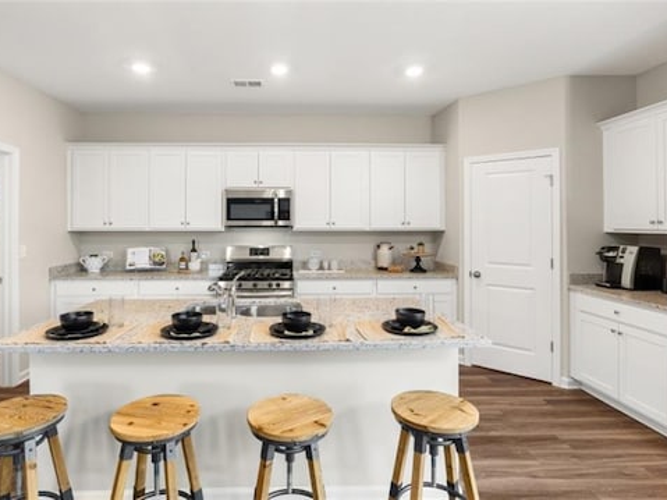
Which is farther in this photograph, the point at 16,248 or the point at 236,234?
the point at 236,234

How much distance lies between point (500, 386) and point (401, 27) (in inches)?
121

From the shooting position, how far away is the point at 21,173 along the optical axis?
139 inches

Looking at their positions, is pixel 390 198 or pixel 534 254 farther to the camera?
pixel 390 198

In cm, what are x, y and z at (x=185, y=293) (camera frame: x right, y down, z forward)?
(-156, 45, 415)

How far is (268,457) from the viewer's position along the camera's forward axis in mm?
1553

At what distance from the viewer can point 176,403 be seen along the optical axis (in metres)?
1.72

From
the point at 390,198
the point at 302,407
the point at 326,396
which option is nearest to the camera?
the point at 302,407

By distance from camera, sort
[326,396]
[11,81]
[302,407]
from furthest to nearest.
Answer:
1. [11,81]
2. [326,396]
3. [302,407]

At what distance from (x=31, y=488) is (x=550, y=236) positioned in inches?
159

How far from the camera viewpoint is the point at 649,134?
10.9 feet

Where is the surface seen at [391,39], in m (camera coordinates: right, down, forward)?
(0.41, -1.50, 2.95)

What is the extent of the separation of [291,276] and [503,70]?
274 cm

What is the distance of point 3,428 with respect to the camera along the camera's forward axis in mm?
1441

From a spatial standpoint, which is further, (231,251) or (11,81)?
(231,251)

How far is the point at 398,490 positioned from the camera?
1766mm

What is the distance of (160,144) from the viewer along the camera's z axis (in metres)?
4.34

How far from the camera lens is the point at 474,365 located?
14.1ft

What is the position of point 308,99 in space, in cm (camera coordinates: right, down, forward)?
(-27, -157, 423)

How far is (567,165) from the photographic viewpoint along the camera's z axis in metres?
3.78

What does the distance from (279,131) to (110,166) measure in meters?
1.93

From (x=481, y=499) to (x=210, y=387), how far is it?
1.54 meters

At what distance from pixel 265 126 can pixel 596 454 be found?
13.9 ft
